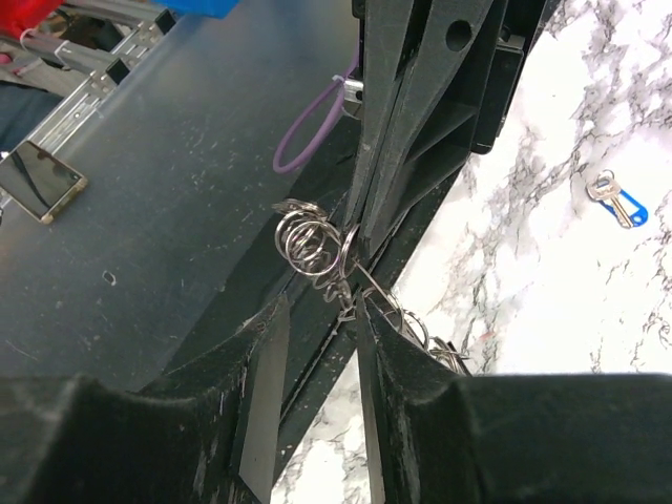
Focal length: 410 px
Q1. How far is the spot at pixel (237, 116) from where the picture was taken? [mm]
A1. approximately 531 mm

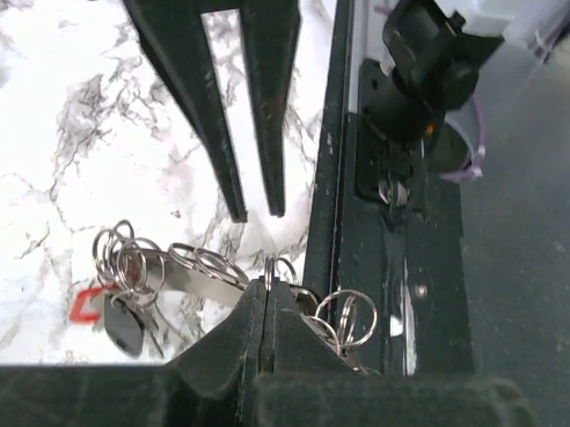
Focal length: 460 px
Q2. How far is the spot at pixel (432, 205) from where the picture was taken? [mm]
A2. approximately 442 mm

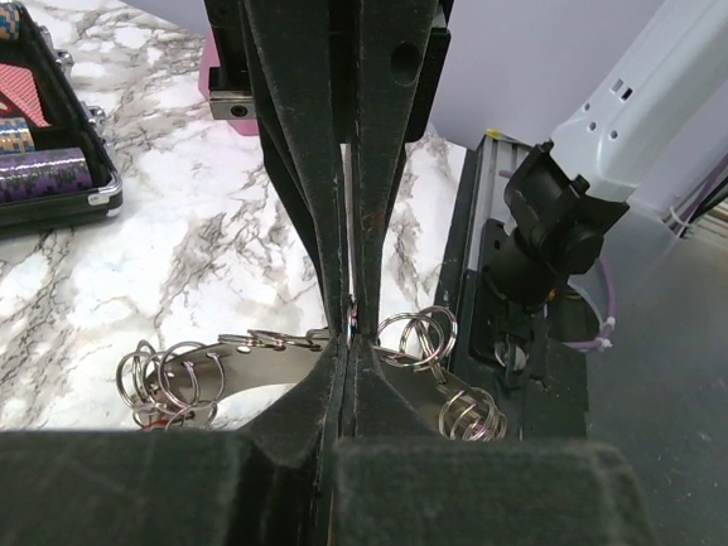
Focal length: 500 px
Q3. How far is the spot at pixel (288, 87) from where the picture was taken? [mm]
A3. approximately 121 mm

